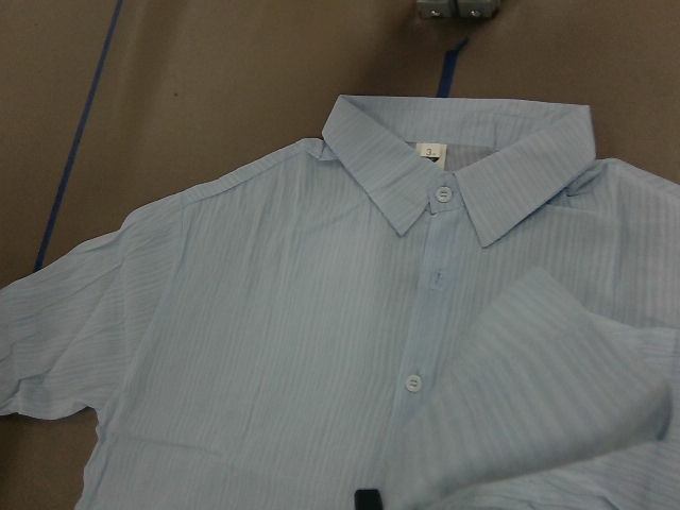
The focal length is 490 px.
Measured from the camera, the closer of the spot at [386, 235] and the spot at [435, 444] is the spot at [435, 444].
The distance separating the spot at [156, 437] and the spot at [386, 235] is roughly 26.9 cm.
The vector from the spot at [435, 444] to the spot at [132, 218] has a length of 40.1 cm.
